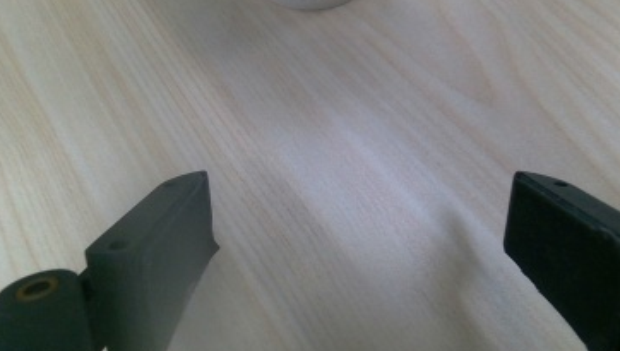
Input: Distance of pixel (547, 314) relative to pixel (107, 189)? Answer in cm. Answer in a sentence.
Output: From pixel (107, 189) to pixel (547, 314) it is 14.4 cm.
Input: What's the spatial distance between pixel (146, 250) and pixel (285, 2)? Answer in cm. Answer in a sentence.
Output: A straight line from pixel (146, 250) to pixel (285, 2) would be 11.3 cm long.
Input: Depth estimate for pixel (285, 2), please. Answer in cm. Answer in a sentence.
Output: The depth of pixel (285, 2) is 14.3 cm.
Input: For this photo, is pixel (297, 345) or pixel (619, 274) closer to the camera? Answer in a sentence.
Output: The nearer to the camera, of pixel (297, 345) and pixel (619, 274), is pixel (619, 274).
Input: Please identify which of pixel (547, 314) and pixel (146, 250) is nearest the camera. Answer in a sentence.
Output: Checking pixel (547, 314) against pixel (146, 250), the one with less depth is pixel (146, 250).
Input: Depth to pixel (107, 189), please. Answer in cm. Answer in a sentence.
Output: In this image, the depth of pixel (107, 189) is roughly 12.5 cm.
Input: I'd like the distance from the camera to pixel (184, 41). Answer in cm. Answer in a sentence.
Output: Pixel (184, 41) appears at a camera distance of 14.1 cm.
